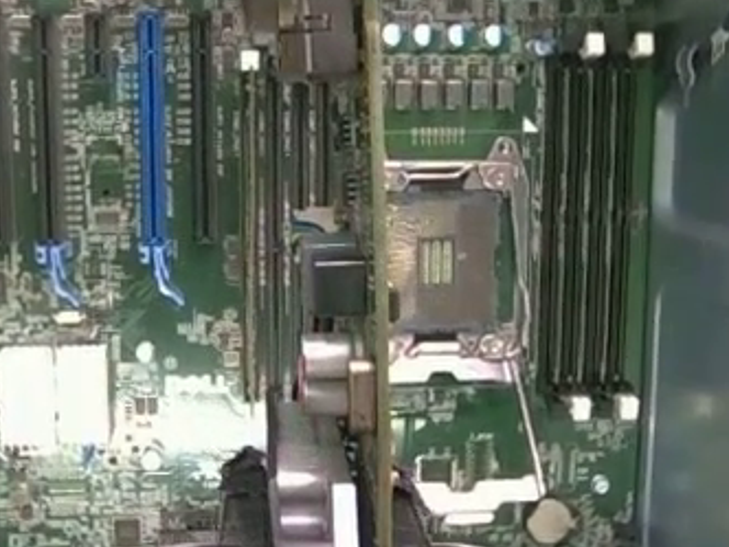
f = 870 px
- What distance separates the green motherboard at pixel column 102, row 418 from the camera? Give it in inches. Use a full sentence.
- The z-distance from the camera to the green motherboard at pixel column 102, row 418 is 13.7 in.
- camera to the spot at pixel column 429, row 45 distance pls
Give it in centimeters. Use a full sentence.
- The spot at pixel column 429, row 45 sits 34.9 cm from the camera.
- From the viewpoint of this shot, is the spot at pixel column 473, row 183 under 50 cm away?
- Yes
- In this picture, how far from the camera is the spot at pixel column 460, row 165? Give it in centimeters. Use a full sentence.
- The spot at pixel column 460, row 165 sits 35.8 cm from the camera.
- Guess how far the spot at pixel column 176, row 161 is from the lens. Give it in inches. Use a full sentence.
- The estimated depth of the spot at pixel column 176, row 161 from the camera is 13.4 in.
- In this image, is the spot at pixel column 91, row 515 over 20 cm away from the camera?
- Yes
